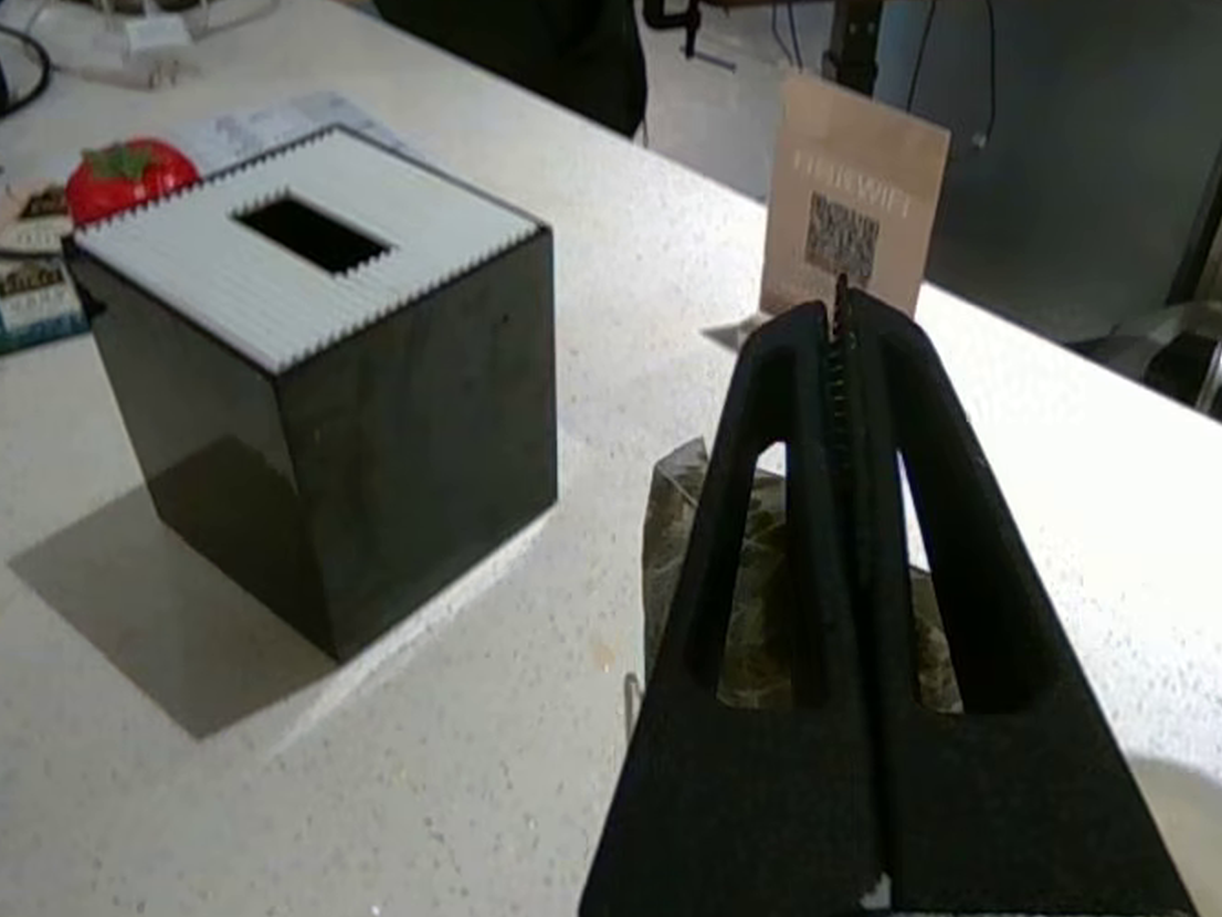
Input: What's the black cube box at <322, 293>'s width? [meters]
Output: ~0.198 metres
